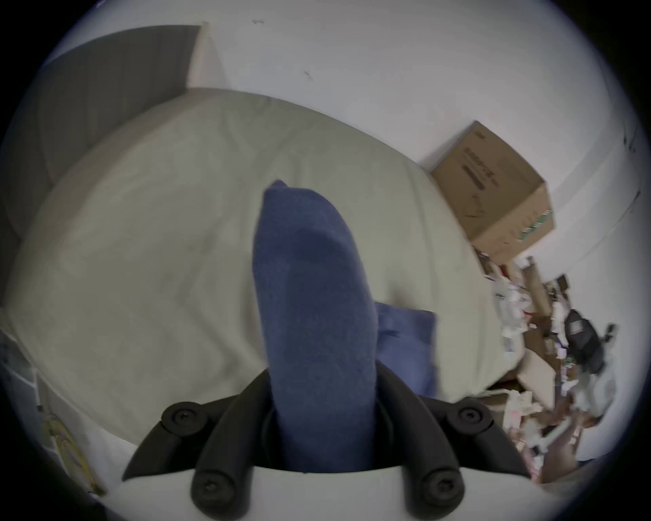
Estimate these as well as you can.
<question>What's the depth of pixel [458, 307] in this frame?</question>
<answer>Close to 0.441m.</answer>
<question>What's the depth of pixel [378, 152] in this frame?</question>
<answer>Close to 0.758m.</answer>
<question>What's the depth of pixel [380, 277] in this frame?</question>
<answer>Close to 0.353m.</answer>
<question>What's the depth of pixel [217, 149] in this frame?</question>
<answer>Close to 0.347m.</answer>
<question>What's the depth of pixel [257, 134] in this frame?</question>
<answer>Close to 0.439m.</answer>
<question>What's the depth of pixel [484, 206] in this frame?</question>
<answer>Close to 0.694m.</answer>
